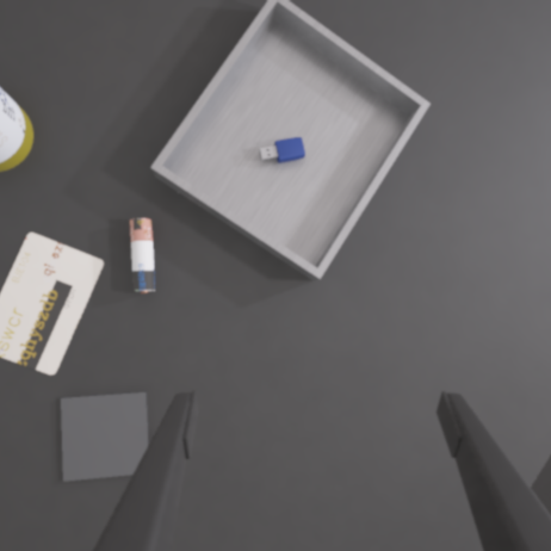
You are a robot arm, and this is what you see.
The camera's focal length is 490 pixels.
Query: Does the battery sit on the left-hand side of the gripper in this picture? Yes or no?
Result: Yes.
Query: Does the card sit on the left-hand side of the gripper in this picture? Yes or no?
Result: Yes.
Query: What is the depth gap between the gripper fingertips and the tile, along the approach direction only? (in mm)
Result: 117
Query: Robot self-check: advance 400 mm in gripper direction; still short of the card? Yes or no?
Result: No.
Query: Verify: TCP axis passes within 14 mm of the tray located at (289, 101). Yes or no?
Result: No.
